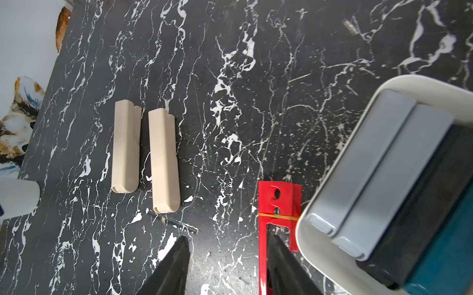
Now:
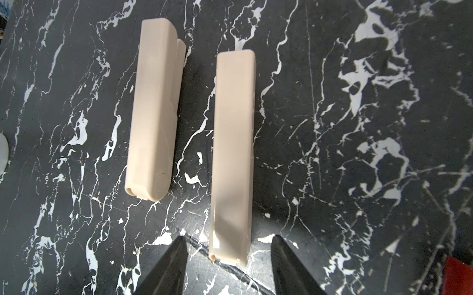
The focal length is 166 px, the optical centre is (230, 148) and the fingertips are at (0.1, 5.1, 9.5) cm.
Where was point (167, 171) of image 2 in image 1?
[135, 176]
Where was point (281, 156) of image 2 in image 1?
[190, 154]
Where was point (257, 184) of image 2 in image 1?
[181, 171]
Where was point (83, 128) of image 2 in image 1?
[88, 165]
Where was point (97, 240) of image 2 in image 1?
[99, 232]
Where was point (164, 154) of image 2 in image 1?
[132, 166]
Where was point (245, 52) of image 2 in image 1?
[159, 110]
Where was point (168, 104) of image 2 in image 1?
[132, 141]
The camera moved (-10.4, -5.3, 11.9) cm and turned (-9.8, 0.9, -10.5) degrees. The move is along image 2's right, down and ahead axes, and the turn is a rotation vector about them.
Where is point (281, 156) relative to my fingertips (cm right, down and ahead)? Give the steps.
In image 1: (190, 154)
Lens distortion: small
Without the rotation = (190, 154) rotated by (9.8, -0.9, 10.5) degrees = (189, 118)
Parallax in x = 189 − 281 = -92 px
Pixels from centre = 189 − 230 = -41 px
Depth = (focal length × move right − pixels from centre × move ahead) / parallax = (166 × (-10.4) − (-41) × 11.9) / (-92) = (-1726.4 − (-487.9)) / (-92) = -1238.5 / (-92) = 13.5 cm
Right of the camera = (x − centre x) × depth / focal length = (281 − 230) × 13.5 / 166 = 4.1 cm
Down from the camera = (y − centre y) × depth / focal length = (156 − 148) × 13.5 / 166 = 0.7 cm
From the fingertips = (right, down, depth) − fingertips = (4.1, 0.7, 13.5) − (0.1, 5.1, 9.5) = (4.0, -4.4, 4.0) cm
Would closing now pinch that exact spot? no
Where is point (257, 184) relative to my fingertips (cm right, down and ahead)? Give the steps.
In image 1: (181, 171)
Lens distortion: small
Without the rotation = (181, 171) rotated by (9.8, -0.9, 10.5) degrees = (178, 133)
Parallax in x = 178 − 257 = -79 px
Pixels from centre = 178 − 230 = -52 px
Depth = (focal length × move right − pixels from centre × move ahead) / parallax = (166 × (-10.4) − (-52) × 11.9) / (-79) = (-1726.4 − (-618.8)) / (-79) = -1107.6 / (-79) = 14.0 cm
Right of the camera ≈ 2.3 cm
Down from the camera ≈ 2.8 cm
From the fingertips = (right, down, depth) − fingertips = (2.3, 2.8, 14.0) − (0.1, 5.1, 9.5) = (2.2, -2.3, 4.5) cm
Would closing now pinch that exact spot? no
